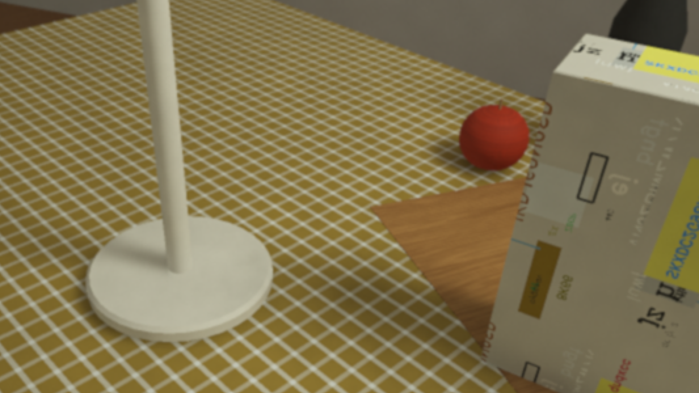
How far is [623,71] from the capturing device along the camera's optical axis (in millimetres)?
363

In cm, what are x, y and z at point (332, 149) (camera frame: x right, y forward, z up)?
(-1.8, 70.3, 4.6)

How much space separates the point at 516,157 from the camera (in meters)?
0.661

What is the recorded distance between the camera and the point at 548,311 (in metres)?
0.424

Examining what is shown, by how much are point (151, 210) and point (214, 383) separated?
210 mm

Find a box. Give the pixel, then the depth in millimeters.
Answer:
(687, 239), 365 millimeters

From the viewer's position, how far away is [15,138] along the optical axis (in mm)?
686

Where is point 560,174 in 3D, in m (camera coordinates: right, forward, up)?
(0.111, 0.382, 0.011)

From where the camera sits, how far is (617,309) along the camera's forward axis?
40.2 cm

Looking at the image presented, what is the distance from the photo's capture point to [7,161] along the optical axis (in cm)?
64.8

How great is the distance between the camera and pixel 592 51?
0.383 metres

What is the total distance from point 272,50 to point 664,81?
0.630 metres

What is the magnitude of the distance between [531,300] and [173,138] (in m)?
0.245

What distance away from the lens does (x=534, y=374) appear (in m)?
0.451
